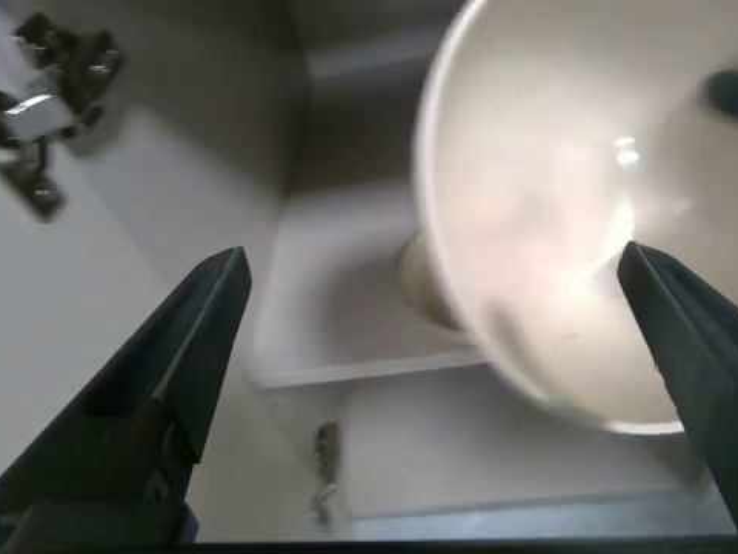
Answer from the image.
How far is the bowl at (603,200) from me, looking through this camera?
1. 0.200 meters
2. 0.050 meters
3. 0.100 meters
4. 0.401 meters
1. 0.200 meters
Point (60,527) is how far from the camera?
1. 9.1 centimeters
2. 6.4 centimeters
2. 6.4 centimeters
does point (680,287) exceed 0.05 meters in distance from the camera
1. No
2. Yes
2. Yes
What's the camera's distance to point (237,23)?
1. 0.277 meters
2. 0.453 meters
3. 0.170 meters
2. 0.453 meters
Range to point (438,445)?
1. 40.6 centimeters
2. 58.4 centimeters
2. 58.4 centimeters
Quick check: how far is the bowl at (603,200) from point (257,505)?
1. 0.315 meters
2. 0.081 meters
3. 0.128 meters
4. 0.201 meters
1. 0.315 meters
